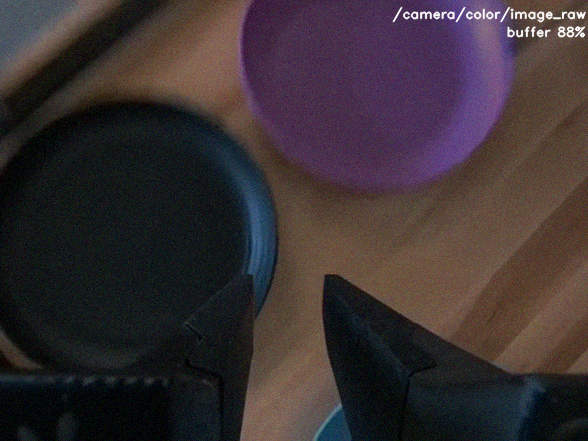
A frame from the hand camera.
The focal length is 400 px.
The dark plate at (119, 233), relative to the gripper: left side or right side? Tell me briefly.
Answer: My answer: left.
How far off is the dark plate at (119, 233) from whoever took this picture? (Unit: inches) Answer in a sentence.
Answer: That's 11.1 inches.
